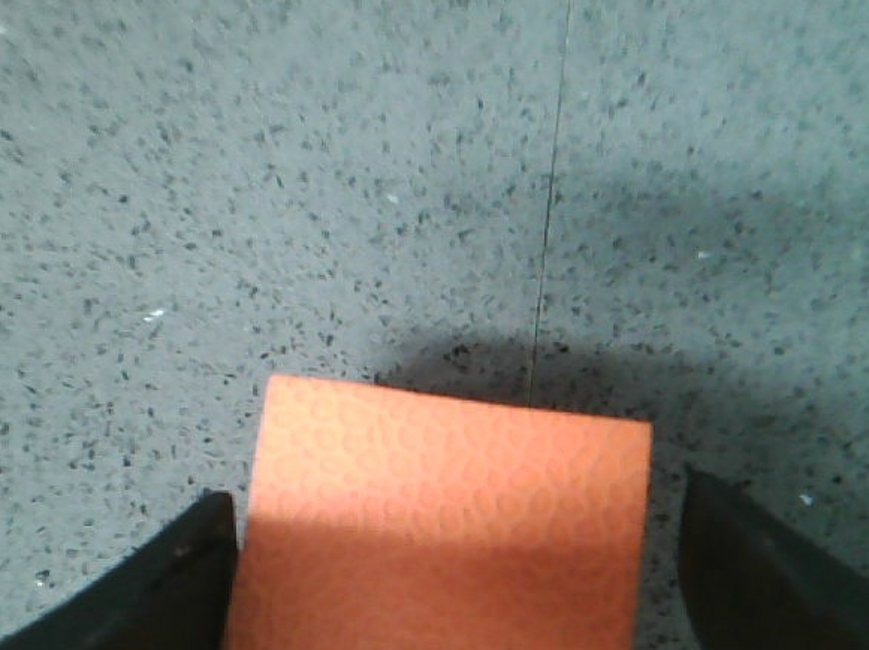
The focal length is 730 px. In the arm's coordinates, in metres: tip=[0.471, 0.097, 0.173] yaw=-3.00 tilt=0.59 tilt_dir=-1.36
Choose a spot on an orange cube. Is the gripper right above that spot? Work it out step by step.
Orange cube: at (440, 552)
Going straight down, the gripper lands at: (465, 538)
Gap right in the picture ≈ -0.003 m
Gap up in the picture ≈ -0.002 m
Picture right, in the arm's axes = (cos(yaw), sin(yaw)) = (cos(-3.00), sin(-3.00)) = (-0.990, -0.141)
Picture up, in the arm's axes = (-sin(yaw), cos(yaw)) = (0.141, -0.990)
Move = gap right × picture right + gap up × picture up = -0.003 × (-0.990, -0.141) + (-0.002) × (0.141, -0.990) = (0.003, 0.002) m
Target = tip + move = (0.471, 0.097) + (0.003, 0.002) = (0.474, 0.099) m
Length of the move = √(0.003² + 0.002²) = 0.004 m
Lined up (within 0.02 m)? 0.004 < 0.02, so yes
